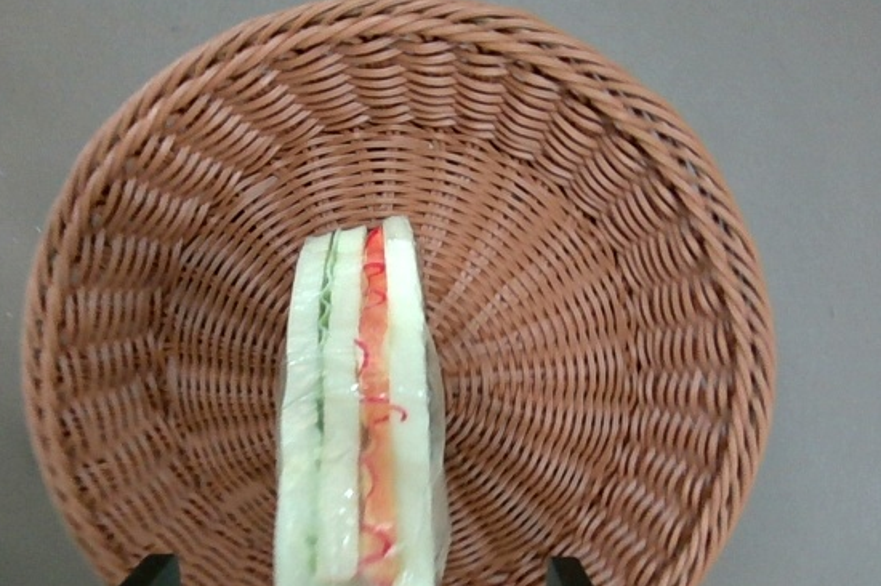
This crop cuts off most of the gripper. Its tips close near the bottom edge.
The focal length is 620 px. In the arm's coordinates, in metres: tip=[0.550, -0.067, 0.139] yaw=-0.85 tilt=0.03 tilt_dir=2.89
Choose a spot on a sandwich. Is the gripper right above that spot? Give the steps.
Sandwich: pixel (358, 439)
Where the gripper would land: (374, 530)
Error right in the picture ~ -0.006 m
Error up in the picture ~ 0.022 m
Picture right, in the arm's axes = (cos(yaw), sin(yaw)) = (cos(-0.85), sin(-0.85)) = (0.660, -0.751)
Picture up, in the arm's axes = (-sin(yaw), cos(yaw)) = (0.751, 0.660)
Move = error right * picture right + error up * picture up = -0.006 * (0.660, -0.751) + 0.022 * (0.751, 0.660) = (0.013, 0.019) m
Target = tip + move = (0.550, -0.067) + (0.013, 0.019) = (0.563, -0.048) m
Distance to move = sqrt(0.013**2 + 0.019**2) = 0.023 m
Lined up (within 0.02 m)? 0.023 >= 0.02, so no
